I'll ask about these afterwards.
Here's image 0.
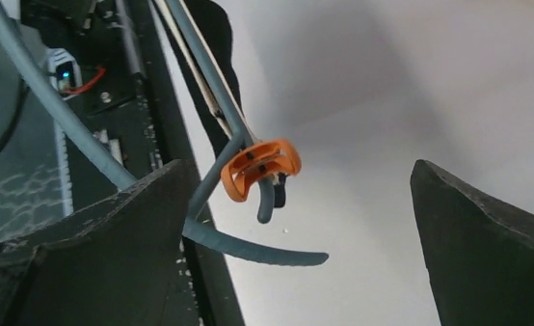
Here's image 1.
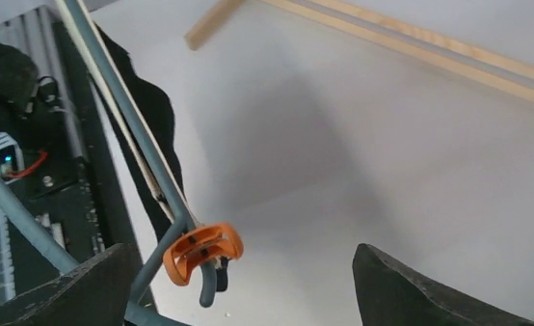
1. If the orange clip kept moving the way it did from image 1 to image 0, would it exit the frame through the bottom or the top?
the top
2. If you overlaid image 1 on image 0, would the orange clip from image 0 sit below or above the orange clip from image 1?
above
